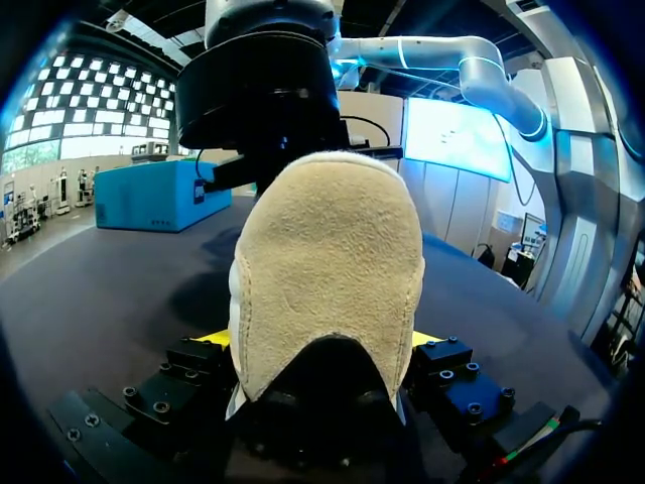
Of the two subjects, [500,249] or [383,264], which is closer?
[383,264]

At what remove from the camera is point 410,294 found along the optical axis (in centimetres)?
7.1

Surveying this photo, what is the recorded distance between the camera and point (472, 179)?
79.73 inches

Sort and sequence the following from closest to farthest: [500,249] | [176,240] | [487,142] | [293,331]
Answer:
[293,331] < [176,240] < [487,142] < [500,249]

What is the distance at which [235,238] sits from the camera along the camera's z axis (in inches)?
14.16

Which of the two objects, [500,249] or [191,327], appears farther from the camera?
[500,249]

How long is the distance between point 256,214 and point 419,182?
2326 millimetres

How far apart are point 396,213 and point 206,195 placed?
20.43 inches

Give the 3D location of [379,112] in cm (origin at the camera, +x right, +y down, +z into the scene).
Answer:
(61.5, -140.6, 184.9)

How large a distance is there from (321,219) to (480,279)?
0.363m

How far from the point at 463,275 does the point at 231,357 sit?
35.7 cm

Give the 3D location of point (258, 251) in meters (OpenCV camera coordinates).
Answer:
(-0.021, 0.002, 0.071)

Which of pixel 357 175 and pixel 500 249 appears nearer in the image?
pixel 357 175

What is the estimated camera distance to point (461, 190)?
2085mm

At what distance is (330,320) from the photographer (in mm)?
67

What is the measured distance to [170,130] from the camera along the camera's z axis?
4.168 meters

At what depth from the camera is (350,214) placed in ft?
0.221

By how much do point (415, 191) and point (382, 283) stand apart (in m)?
2.310

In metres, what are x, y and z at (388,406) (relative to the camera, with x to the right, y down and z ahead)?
(0.020, 0.048, 0.048)

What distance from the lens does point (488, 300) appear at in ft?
0.730

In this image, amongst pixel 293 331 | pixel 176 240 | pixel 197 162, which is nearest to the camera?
pixel 293 331

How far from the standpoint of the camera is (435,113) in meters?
1.489

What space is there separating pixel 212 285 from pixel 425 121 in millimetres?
2134
